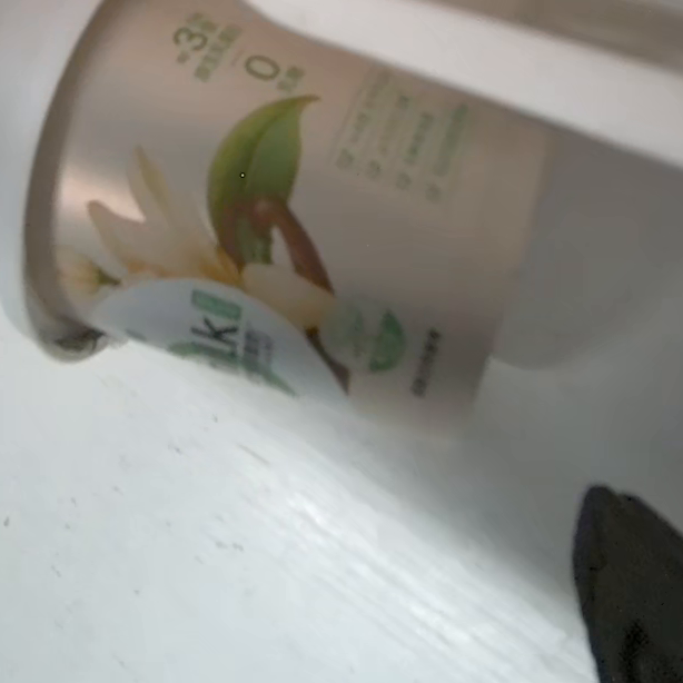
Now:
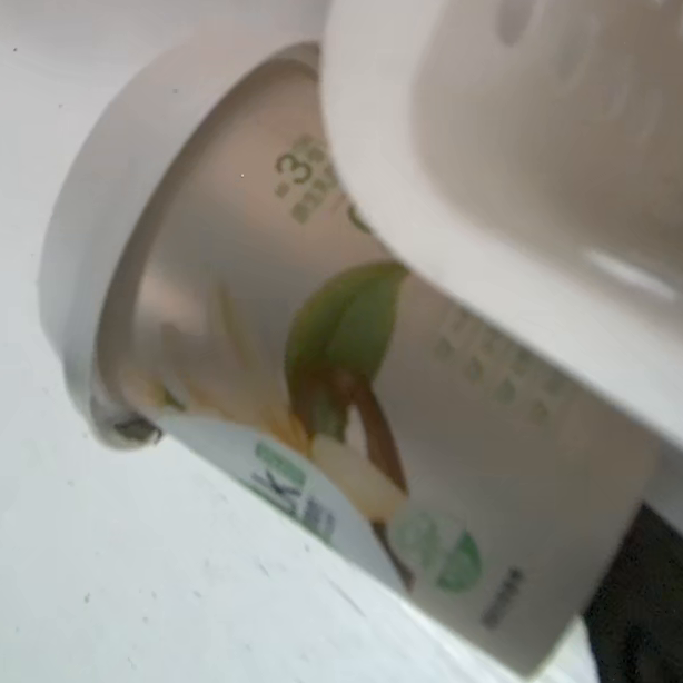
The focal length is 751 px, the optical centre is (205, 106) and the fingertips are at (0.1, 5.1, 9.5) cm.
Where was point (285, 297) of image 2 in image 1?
[199, 148]
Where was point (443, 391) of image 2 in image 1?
[350, 194]
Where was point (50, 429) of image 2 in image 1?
out of view
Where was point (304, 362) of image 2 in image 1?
[225, 200]
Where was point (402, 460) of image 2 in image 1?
[324, 265]
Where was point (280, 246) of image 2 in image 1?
[188, 106]
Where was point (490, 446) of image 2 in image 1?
[396, 232]
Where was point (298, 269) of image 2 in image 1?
[207, 122]
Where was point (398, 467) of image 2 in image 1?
[322, 272]
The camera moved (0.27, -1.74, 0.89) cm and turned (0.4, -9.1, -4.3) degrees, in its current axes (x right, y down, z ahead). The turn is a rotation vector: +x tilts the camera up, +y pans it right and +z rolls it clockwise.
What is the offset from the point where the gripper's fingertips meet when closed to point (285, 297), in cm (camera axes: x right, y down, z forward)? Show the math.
In image 1: (199, 148)
Lens distortion: small
Corrected for the turn = (199, 148) rotated by (-0.4, 9.1, 4.3) degrees = (316, 158)
Disparity in y = 158 - 297 = -139 px
Pixels from centre = 158 - 106 = 52 px
Depth = (focal length * move down - pixels from centre * move ahead) / disparity = (751 * (-1.74) - 52 * 0.89) / (-139) = (-1306.74 - 46.28) / (-139) = -1353.02 / (-139) = 9.7 cm
Right of the camera ≈ 1.0 cm
Down from the camera ≈ 2.3 cm
Offset = (right, down, depth) - fingertips = (1.0, 2.3, 9.7) - (0.1, 5.1, 9.5) = (0.9, -2.8, 0.2) cm
Between the fingers? no
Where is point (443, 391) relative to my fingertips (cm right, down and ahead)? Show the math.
In image 1: (350, 194)
Lens distortion: small
Corrected for the turn = (350, 194) rotated by (-0.4, 9.1, 4.3) degrees = (471, 219)
Disparity in y = 219 - 391 = -172 px
Pixels from centre = 219 - 106 = 113 px
Depth = (focal length * move down - pixels from centre * move ahead) / disparity = (751 * (-1.74) - 113 * 0.89) / (-172) = (-1306.74 - 100.57) / (-172) = -1407.31 / (-172) = 8.2 cm
Right of the camera ≈ 2.6 cm
Down from the camera ≈ 2.9 cm
Offset = (right, down, depth) - fingertips = (2.6, 2.9, 8.2) - (0.1, 5.1, 9.5) = (2.5, -2.2, -1.3) cm
Between the fingers? no
